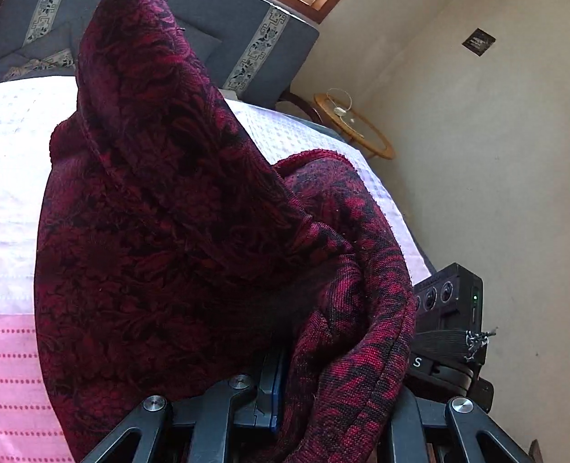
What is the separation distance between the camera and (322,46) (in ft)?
4.111

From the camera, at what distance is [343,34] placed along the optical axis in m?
1.228

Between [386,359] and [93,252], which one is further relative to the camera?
[93,252]

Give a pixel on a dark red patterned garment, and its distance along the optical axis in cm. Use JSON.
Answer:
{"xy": [179, 230], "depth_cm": 10.1}

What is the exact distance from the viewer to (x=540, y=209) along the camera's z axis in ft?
3.001

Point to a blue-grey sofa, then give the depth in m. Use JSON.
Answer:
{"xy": [238, 34], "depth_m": 0.927}

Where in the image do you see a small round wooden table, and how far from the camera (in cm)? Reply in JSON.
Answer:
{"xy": [351, 125], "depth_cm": 121.0}

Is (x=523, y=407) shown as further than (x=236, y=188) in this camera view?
Yes

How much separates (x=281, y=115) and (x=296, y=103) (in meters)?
0.691

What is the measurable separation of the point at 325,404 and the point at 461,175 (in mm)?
1506

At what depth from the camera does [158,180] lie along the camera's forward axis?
0.302 feet

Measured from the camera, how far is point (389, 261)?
0.090 m

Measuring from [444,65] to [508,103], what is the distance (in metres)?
0.441

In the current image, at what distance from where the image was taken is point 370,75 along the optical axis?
1.496m

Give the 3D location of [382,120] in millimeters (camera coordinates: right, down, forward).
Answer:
(574, -683, 1557)

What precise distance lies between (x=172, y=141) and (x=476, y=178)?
149.4 cm

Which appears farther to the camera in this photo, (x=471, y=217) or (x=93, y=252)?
(x=471, y=217)

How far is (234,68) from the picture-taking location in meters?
1.044

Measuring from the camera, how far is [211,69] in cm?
99.3

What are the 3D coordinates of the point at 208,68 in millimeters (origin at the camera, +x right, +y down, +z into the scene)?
(-319, -663, 986)
